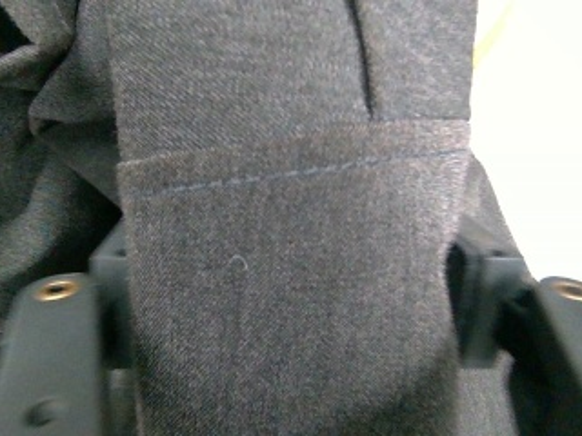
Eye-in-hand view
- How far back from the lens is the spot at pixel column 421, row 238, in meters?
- 0.072 m
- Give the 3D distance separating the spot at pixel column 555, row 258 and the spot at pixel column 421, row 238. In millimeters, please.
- 183 mm
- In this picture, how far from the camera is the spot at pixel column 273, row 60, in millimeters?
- 65 mm
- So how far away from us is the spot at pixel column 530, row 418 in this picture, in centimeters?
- 7.0 cm
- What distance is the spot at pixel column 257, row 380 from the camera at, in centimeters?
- 6.8 cm
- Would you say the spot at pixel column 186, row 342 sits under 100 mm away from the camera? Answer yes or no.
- yes
